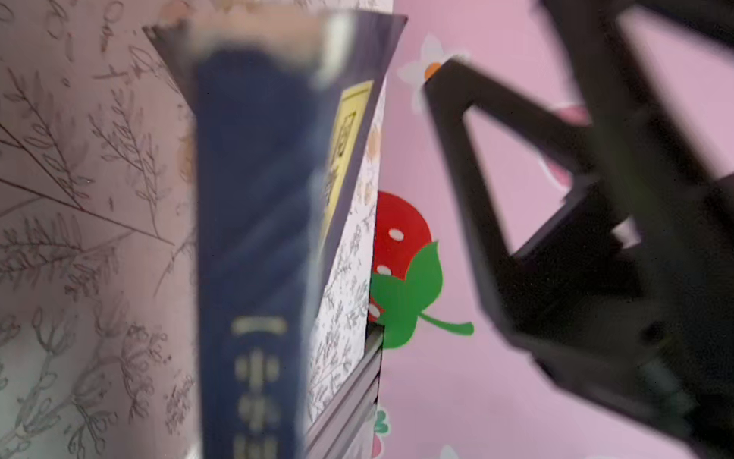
So which is further, the spot at pixel (662, 207) or the spot at pixel (420, 23)? Reply in plain English. The spot at pixel (420, 23), I'd say.
Camera-to-spot at pixel (69, 234) range? No need to be exact. Reply in plain English. About 14 cm from the camera.
Can you measure the spot at pixel (662, 207) to the spot at pixel (6, 93)? No need to be exact. Reply in plain English. Roughly 14 cm in a straight line.
Is the spot at pixel (109, 248) nearer to the camera than the spot at pixel (623, 45), or the other way round? Reply in plain English. The spot at pixel (623, 45) is closer.
